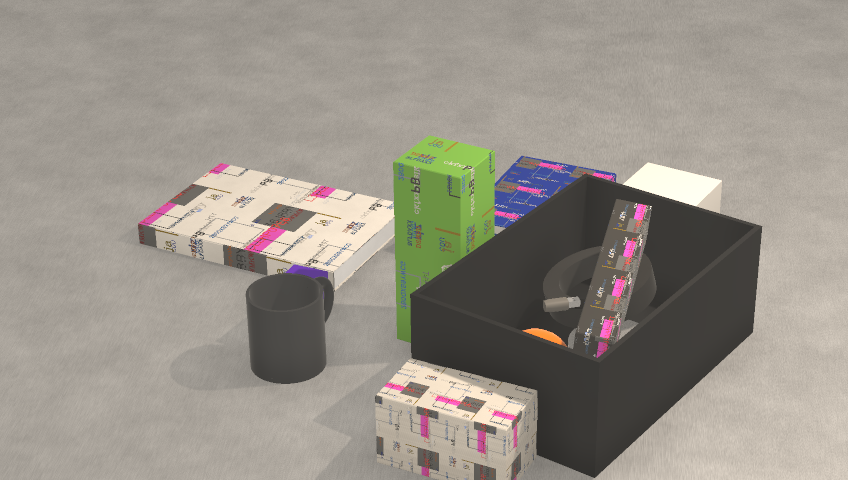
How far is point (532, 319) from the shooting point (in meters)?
1.811

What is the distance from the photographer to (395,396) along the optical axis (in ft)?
5.137

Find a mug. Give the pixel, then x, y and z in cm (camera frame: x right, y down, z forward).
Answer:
(288, 326), at (-12.7, 8.1, 168.7)

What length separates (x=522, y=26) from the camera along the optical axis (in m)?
2.514

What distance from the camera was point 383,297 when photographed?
1.859 m

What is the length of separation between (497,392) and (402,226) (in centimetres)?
22.7

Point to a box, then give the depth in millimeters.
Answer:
(455, 424), 1541 millimeters

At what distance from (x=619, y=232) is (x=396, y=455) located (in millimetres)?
313

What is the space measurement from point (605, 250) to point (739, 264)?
0.438ft

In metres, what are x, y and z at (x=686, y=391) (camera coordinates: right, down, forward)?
(0.247, 0.143, 1.693)

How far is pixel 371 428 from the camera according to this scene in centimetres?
165.0

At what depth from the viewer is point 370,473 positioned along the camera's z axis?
5.211 ft

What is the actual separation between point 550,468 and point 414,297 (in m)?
0.196

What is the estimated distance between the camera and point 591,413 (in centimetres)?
155.0

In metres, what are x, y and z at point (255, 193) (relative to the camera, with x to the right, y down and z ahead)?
(-0.189, -0.052, 2.017)

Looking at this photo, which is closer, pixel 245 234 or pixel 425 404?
pixel 425 404

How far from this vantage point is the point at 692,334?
1667mm

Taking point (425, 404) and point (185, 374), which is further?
point (185, 374)

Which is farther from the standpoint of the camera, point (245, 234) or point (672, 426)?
point (245, 234)
